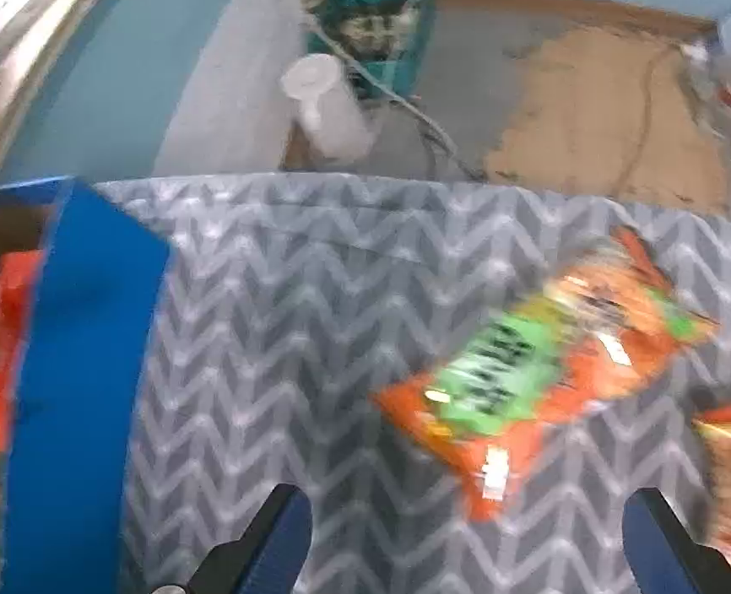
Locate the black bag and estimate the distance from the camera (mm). No black bag in view
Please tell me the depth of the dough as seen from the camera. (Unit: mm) Dough not visible
